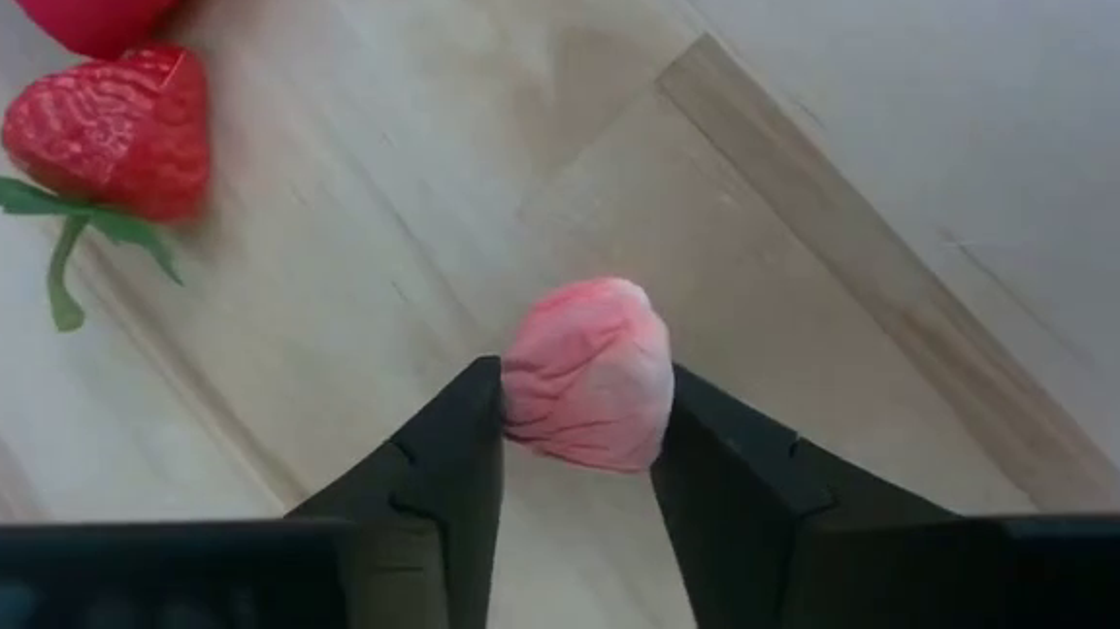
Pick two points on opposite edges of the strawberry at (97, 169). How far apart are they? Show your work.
True size ≈ 4.2 cm
Edge pixels: (32, 86), (172, 264)
Size in the image = √((172 - 32)² + (264 - 86)²) = 226 px
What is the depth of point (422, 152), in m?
0.12
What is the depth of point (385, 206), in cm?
12.0
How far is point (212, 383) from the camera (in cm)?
13.5
